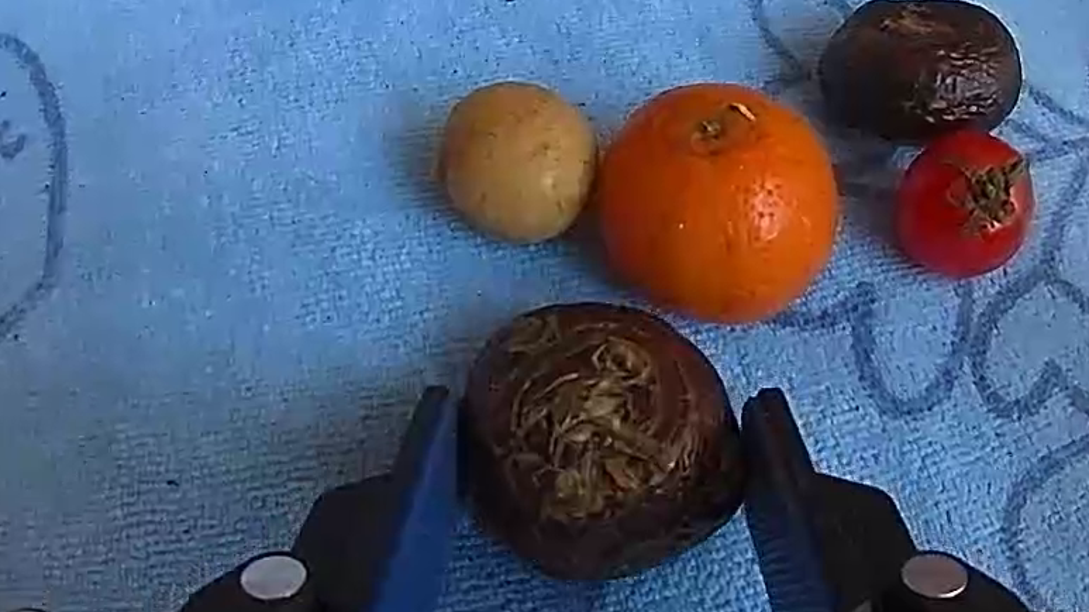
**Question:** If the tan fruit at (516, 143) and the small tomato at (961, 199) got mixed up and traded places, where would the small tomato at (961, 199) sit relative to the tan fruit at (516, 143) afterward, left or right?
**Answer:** left

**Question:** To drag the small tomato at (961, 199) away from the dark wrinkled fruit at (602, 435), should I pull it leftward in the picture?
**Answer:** no

